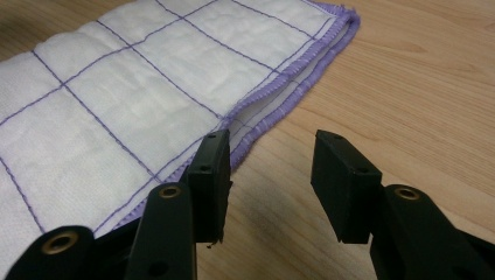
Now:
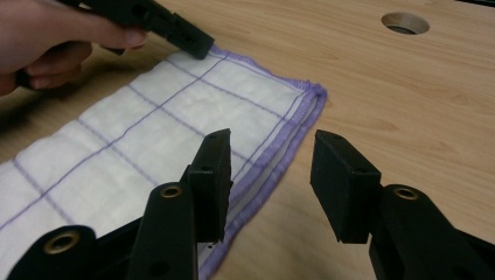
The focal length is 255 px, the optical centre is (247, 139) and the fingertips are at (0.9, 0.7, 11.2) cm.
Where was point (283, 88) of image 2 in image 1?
[315, 10]
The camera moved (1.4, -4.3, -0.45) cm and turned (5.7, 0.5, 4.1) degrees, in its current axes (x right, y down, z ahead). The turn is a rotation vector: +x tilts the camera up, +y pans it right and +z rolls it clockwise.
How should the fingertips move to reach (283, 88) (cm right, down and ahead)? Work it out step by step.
Match in image 1: (315, 10)
Lens distortion: small
Without the rotation = (315, 10) rotated by (-5.7, -0.5, -4.1) degrees = (302, 36)
Disparity in y = 36 − 88 = -52 px
Pixels from centre = 36 − 139 = -103 px
Depth = (focal length × move down − pixels from centre × move ahead) ÷ disparity = (255 × (-4.3) − (-103) × (-0.45)) ÷ (-52) = (-1096.5 − 46.35) ÷ (-52) = -1142.85 ÷ (-52) = 22.0 cm
Right of the camera = (x − centre x) × depth ÷ focal length = (283 − 247) × 22.0 ÷ 255 = 3.1 cm
Down from the camera = (y − centre y) × depth ÷ focal length = (88 − 139) × 22.0 ÷ 255 = -4.4 cm
From the fingertips = (right, down, depth) − fingertips = (3.1, -4.4, 22.0) − (0.9, 0.7, 11.2) = (2.2, -5.1, 10.8) cm
If I closed now, would that point be between the fingertips? no
